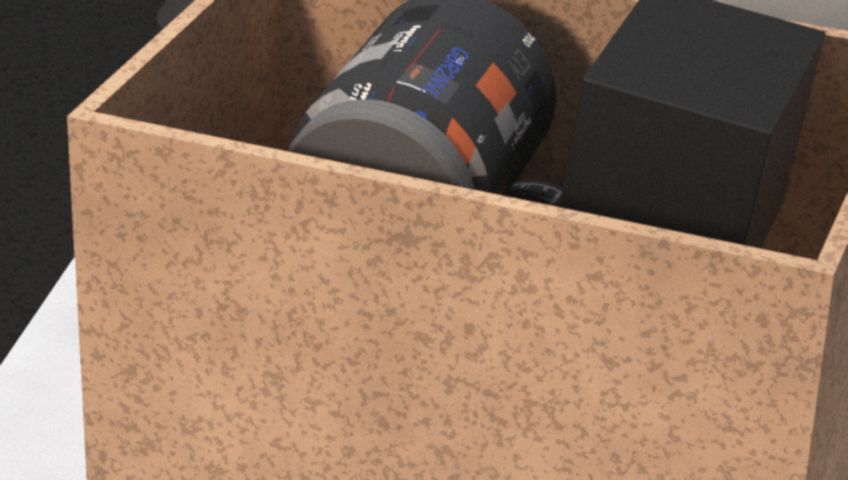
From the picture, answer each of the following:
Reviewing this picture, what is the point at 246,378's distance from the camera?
3.119ft

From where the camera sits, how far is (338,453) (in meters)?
0.952

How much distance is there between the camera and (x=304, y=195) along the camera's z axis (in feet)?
2.948

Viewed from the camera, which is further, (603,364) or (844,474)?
(844,474)

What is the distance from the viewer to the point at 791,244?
1057mm

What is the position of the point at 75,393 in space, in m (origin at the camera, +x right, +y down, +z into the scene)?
(-0.168, 0.074, 1.146)

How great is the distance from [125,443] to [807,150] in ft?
1.044

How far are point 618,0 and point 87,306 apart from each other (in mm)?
265

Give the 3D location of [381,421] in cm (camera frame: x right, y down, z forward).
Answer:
(-1.7, 7.1, 93.7)

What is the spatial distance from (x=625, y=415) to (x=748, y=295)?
7.5 centimetres

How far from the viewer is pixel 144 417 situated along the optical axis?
980 millimetres

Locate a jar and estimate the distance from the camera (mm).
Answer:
(438, 98), 942 mm

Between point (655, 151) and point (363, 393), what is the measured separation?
0.485 ft

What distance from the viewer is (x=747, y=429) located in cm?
87.8

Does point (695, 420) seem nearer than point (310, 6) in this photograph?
Yes

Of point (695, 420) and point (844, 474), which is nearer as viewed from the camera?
point (695, 420)

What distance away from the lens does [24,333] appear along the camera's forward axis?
119.0 centimetres

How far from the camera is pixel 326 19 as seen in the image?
42.79 inches
